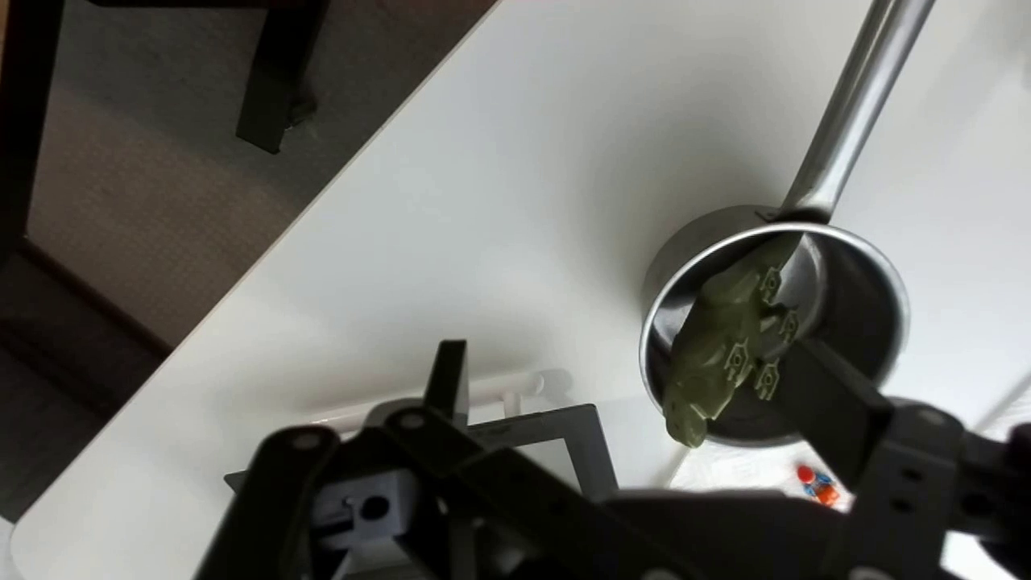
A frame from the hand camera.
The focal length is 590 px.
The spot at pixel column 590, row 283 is 0.0 inches above the tabletop.
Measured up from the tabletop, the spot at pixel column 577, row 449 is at 2.2 inches.
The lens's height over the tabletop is 15.3 inches.
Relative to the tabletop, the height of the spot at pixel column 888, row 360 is 3.4 inches.
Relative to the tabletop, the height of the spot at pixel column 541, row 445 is 2.2 inches.
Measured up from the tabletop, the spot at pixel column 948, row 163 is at 0.0 inches.
